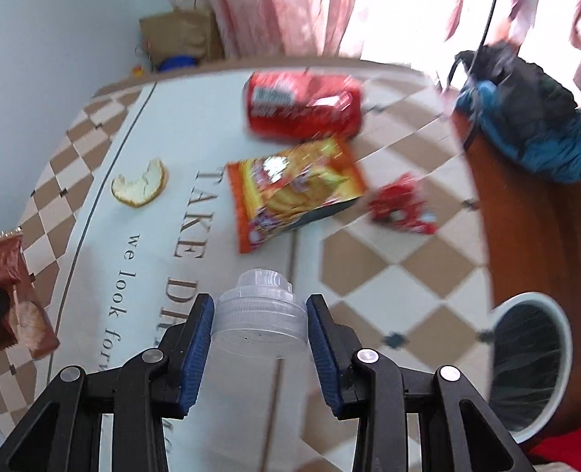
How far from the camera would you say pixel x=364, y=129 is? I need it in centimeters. Approximately 26.6 centimeters.
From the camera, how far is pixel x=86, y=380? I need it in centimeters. 5.8 centimeters.
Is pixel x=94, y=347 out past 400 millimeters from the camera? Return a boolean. False
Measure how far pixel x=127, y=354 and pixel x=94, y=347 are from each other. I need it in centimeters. I get 3.8 centimeters.
